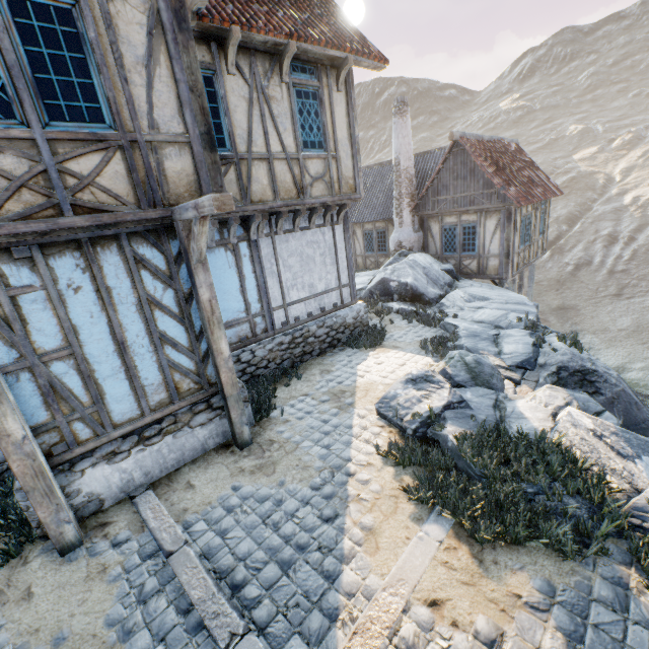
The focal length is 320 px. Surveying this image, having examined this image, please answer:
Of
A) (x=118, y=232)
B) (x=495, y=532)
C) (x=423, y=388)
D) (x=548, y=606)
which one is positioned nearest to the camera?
(x=548, y=606)

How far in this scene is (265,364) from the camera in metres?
8.04

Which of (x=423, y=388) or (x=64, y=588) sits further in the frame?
(x=423, y=388)

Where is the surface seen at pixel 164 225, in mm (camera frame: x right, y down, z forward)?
(-2376, -1471, 4828)

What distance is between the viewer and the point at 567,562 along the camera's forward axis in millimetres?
3398

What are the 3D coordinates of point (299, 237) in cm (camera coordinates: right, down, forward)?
(-64, -223, 834)

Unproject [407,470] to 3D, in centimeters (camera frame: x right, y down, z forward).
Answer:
(124, 218, 485)

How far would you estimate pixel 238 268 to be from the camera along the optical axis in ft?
24.2

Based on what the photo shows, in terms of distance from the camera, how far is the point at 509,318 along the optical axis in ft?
29.2

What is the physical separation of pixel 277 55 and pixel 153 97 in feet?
11.5

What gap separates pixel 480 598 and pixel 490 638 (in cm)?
32

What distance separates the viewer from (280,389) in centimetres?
764

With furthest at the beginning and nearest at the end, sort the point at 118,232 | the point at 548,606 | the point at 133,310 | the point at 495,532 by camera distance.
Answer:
the point at 133,310 > the point at 118,232 > the point at 495,532 > the point at 548,606

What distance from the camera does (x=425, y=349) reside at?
27.7 feet

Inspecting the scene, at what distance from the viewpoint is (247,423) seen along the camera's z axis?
18.9 feet

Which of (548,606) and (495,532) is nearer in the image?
(548,606)

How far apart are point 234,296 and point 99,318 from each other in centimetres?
316

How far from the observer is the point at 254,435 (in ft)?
20.1

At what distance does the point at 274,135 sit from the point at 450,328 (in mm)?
6738

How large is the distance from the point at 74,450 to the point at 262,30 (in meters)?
7.60

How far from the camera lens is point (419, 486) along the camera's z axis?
13.8 feet

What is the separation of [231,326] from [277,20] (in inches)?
243

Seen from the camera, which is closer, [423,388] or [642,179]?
[423,388]
